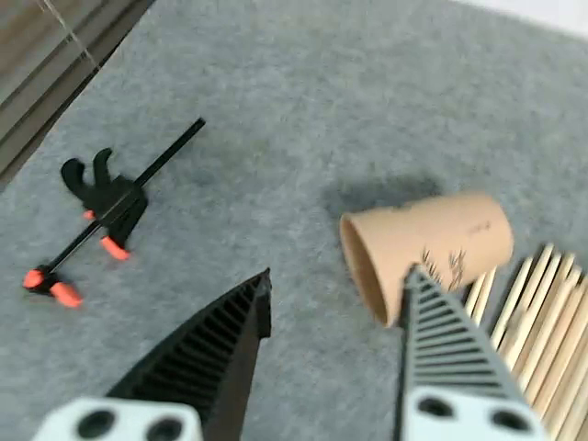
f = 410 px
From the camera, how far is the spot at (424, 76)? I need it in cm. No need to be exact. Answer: I'd estimate 35 centimeters.
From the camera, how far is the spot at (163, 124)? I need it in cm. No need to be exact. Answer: I'd estimate 37 centimeters.
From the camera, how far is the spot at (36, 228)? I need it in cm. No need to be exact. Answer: I'd estimate 35 centimeters.
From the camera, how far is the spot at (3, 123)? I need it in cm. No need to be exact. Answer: I'd estimate 37 centimeters.
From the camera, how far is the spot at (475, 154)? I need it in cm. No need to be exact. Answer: I'd estimate 32 centimeters.
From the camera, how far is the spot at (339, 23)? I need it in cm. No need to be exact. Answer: I'd estimate 38 centimeters.
